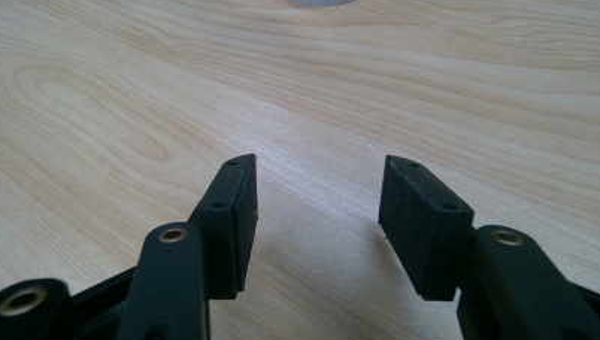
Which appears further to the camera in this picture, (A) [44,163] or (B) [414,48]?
(B) [414,48]

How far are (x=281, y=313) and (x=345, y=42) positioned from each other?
137 millimetres

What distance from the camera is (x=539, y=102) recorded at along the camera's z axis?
141 mm

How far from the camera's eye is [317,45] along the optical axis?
0.173 metres

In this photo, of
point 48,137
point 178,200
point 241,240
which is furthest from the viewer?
point 48,137

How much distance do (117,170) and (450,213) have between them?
0.130 meters

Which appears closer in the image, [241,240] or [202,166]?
[241,240]

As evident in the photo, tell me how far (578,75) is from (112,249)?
0.210m

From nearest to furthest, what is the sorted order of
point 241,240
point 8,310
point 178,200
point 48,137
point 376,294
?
point 8,310
point 241,240
point 376,294
point 178,200
point 48,137

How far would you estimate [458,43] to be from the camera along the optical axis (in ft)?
0.542

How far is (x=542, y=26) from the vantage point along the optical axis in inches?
6.61

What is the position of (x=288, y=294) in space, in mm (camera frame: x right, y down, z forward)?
(-4, 40, 105)

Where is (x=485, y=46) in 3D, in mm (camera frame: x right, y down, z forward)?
(93, -62, 163)

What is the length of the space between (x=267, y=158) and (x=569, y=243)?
0.110m

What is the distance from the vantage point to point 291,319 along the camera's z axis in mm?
101

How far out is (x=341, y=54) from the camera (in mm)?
167

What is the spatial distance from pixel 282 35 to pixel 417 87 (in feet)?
0.260

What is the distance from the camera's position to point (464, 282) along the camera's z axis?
7.1cm

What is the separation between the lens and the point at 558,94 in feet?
0.468

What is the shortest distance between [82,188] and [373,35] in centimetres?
15.9

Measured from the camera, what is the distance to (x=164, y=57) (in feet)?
0.583

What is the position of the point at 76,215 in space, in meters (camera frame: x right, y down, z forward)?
(-0.089, 0.018, 0.127)

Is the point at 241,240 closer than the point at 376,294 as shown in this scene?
Yes
